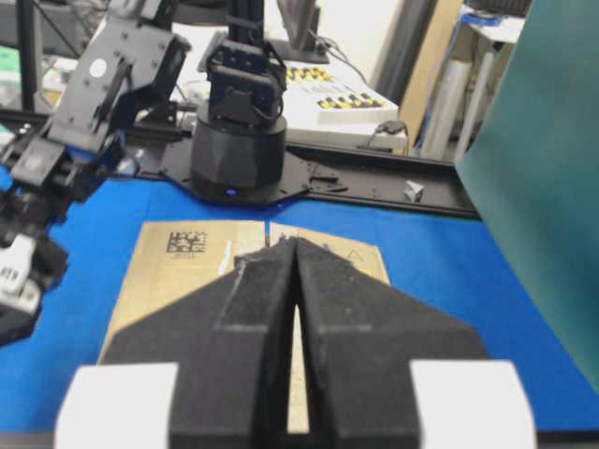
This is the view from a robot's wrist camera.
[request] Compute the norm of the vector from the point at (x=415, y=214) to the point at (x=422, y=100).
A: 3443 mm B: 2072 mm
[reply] B
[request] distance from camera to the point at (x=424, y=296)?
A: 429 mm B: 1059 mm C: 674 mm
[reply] C
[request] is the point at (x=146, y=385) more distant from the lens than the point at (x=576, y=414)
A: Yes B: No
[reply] B
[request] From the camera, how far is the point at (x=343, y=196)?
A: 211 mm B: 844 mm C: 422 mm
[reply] B
